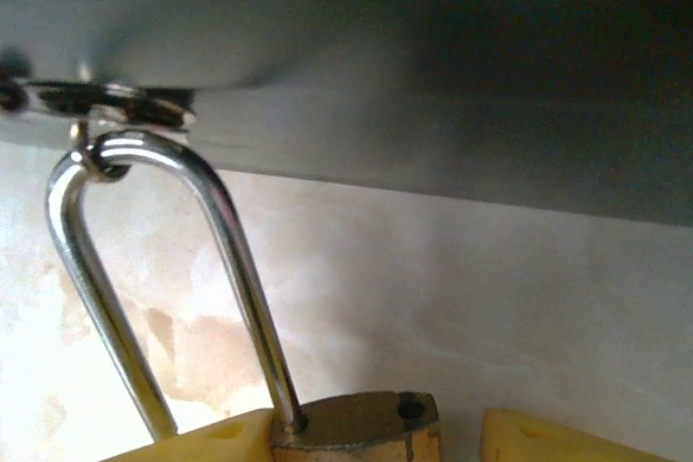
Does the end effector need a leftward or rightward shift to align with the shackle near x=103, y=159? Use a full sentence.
To reach the shackle near x=103, y=159, the hand has to go left.
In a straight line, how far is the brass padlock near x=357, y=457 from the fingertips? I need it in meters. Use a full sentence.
Right now, the brass padlock near x=357, y=457 is 0.016 meters from the gripper tips.
